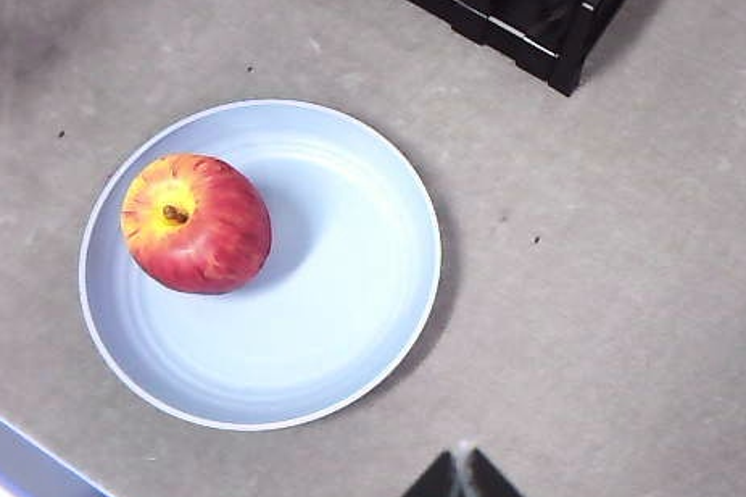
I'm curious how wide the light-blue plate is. The real width of the light-blue plate is roughly 0.193 metres.
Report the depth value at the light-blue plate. The camera sees the light-blue plate at a depth of 0.408 metres.
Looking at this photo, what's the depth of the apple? The apple lies at roughly 0.362 metres from the camera.
